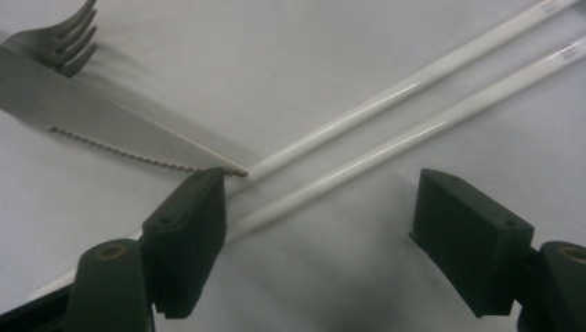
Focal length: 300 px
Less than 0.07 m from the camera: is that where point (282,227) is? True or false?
false

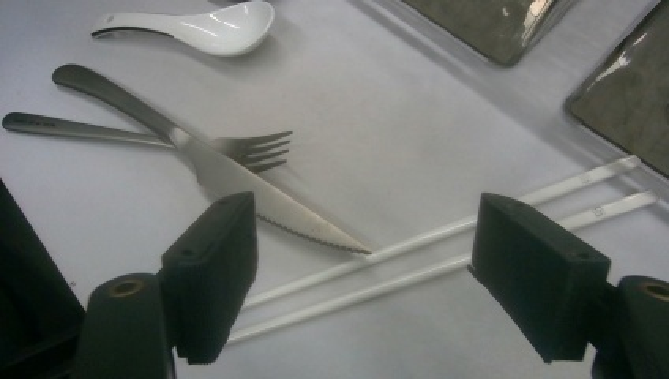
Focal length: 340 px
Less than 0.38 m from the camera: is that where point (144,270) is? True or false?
true

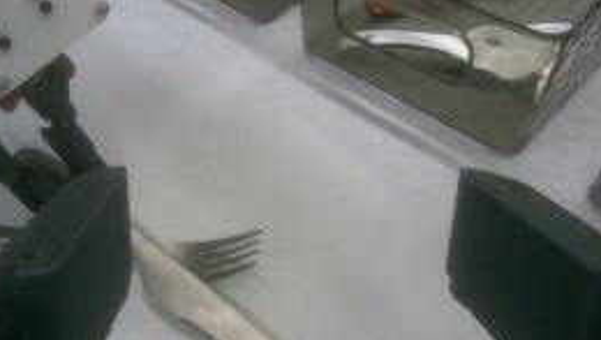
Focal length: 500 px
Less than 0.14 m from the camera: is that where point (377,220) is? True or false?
false

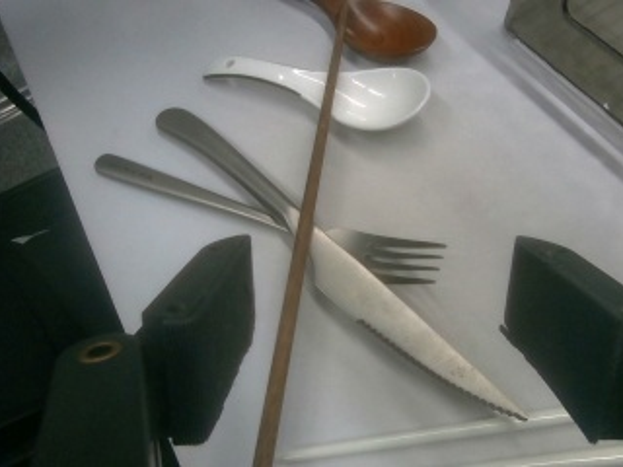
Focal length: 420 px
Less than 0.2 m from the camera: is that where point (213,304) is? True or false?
true

